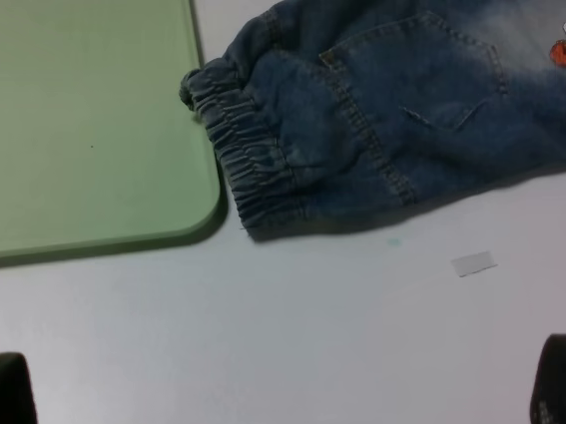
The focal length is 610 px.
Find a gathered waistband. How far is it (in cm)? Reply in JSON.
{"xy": [255, 168], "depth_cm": 39.6}
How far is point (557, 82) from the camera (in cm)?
47.7
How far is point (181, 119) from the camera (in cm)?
44.9
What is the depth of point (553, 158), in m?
0.445
